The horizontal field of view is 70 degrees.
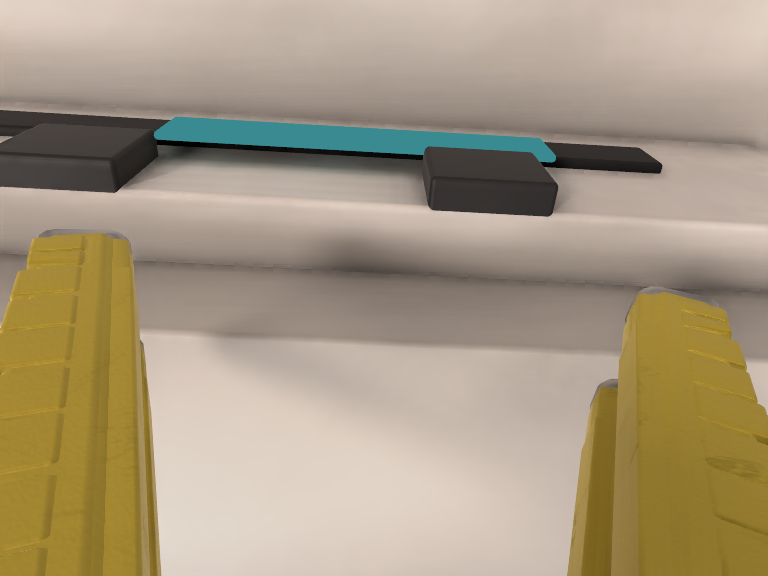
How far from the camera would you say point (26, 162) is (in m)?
0.207

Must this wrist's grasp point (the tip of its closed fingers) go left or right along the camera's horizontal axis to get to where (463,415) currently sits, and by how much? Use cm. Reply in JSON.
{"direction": "right", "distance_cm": 3.0}

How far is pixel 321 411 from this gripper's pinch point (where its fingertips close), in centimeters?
7.0

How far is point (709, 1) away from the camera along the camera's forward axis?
11.61 inches

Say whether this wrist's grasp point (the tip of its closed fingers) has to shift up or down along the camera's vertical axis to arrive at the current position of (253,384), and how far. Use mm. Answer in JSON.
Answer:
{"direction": "down", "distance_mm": 24}

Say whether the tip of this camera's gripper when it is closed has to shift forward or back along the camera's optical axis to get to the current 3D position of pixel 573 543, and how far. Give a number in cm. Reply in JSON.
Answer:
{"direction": "back", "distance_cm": 2.9}

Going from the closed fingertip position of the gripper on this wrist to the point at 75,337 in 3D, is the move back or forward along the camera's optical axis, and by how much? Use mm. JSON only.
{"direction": "back", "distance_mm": 53}

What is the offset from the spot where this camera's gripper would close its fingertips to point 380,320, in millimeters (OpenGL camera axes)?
(0, -1, -52)

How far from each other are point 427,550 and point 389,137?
0.188 meters

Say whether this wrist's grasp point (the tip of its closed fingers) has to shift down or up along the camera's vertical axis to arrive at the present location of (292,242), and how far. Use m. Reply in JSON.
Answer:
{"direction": "up", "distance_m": 0.029}

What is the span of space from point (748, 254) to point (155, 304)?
23.5 centimetres

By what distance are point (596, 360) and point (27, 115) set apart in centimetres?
29.0

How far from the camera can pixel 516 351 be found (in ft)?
0.621

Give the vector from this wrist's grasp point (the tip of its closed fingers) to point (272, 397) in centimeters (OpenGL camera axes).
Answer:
(-4.0, -2.9, -5.3)

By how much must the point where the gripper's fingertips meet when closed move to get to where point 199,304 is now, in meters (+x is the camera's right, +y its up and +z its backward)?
(-0.066, 0.005, -0.054)

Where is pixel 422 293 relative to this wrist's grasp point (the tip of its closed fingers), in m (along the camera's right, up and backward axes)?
(0.016, 0.009, -0.070)

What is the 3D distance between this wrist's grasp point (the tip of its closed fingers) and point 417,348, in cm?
4.5

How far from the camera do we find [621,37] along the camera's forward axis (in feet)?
0.997

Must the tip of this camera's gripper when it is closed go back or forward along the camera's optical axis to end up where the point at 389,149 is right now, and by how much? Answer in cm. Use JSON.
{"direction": "forward", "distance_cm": 9.8}

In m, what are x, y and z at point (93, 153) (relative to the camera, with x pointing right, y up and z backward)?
(-0.111, 0.052, -0.210)
